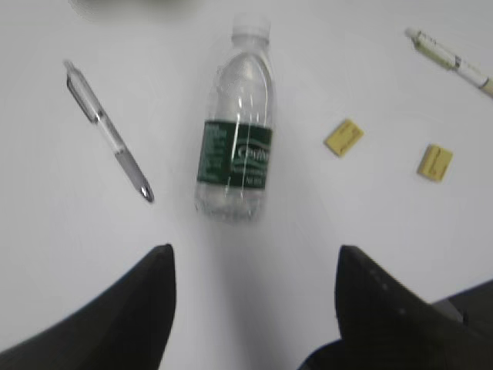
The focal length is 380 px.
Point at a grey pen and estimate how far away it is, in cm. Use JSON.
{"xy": [78, 85], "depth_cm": 33.0}
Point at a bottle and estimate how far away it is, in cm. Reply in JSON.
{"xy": [229, 192], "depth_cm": 29.5}
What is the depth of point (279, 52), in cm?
35.1
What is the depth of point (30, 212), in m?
0.329
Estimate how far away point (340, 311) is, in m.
0.113
